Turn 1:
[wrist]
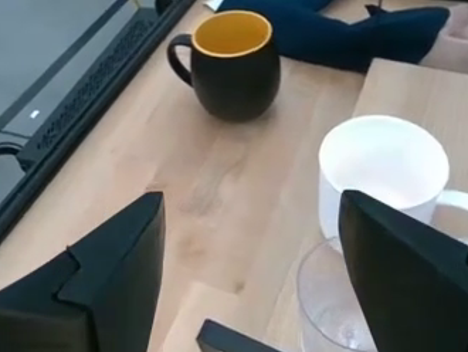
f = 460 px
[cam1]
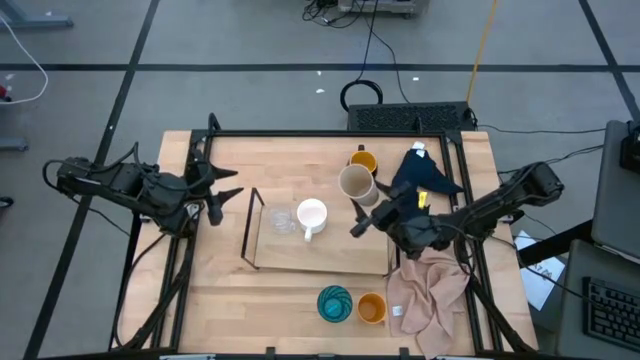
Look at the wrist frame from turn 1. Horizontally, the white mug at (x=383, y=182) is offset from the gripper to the right.
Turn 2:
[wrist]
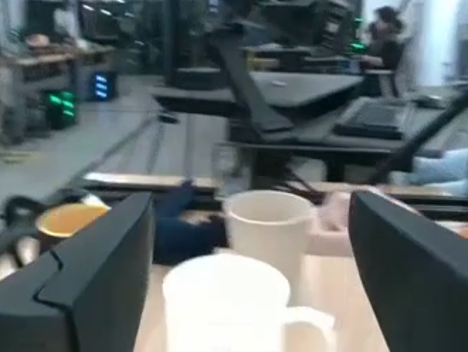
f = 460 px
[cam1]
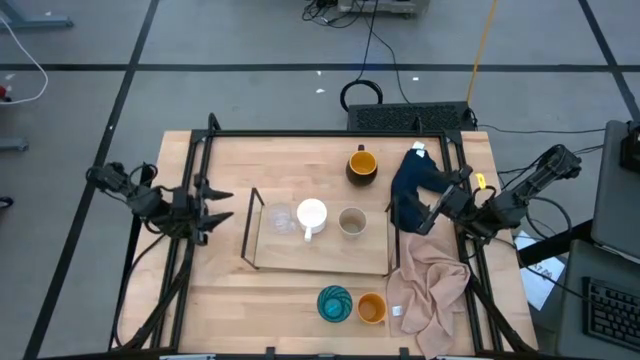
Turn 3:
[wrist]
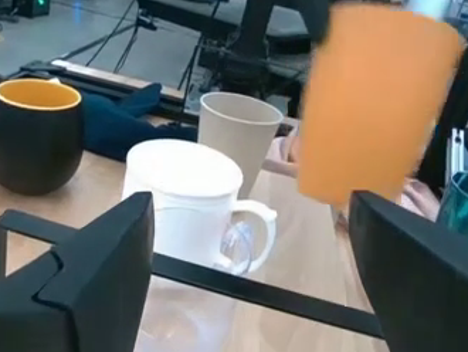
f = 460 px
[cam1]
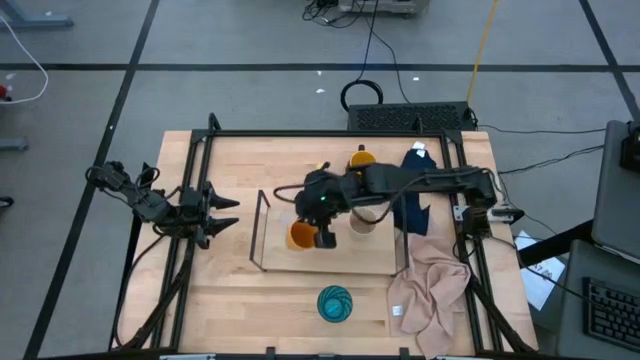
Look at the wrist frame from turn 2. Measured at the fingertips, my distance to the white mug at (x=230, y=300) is 24.2 cm.
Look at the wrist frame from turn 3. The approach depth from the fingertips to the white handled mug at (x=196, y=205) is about 17.8 cm.
